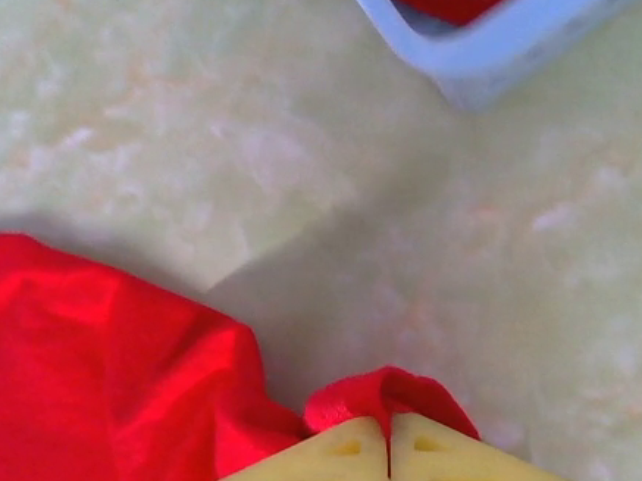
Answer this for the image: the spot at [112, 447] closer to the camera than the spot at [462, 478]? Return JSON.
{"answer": false}
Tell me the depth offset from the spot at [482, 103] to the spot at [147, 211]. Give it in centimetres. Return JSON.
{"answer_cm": 4.4}
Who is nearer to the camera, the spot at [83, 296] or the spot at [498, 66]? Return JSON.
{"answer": "spot at [498, 66]"}
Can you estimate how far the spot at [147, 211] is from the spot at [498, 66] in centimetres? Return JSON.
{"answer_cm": 16.8}
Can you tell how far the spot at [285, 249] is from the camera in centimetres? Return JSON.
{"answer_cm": 22.6}
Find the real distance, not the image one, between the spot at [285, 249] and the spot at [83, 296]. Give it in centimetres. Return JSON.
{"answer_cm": 8.7}
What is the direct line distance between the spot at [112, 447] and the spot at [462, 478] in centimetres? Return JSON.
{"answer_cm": 20.6}
